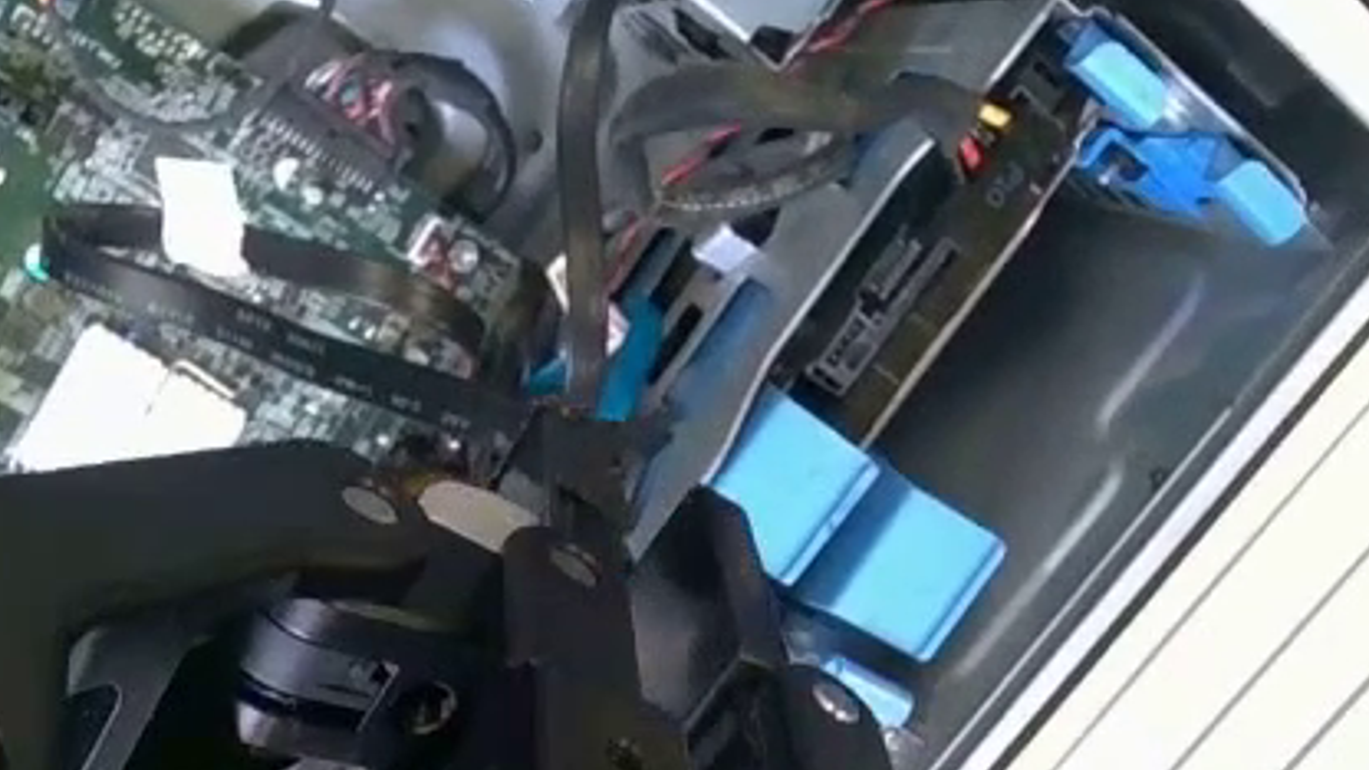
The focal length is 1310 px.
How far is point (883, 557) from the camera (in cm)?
22.5
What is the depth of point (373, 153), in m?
0.31
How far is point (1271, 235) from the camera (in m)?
0.21
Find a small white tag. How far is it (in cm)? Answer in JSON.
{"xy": [205, 218], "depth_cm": 21.3}
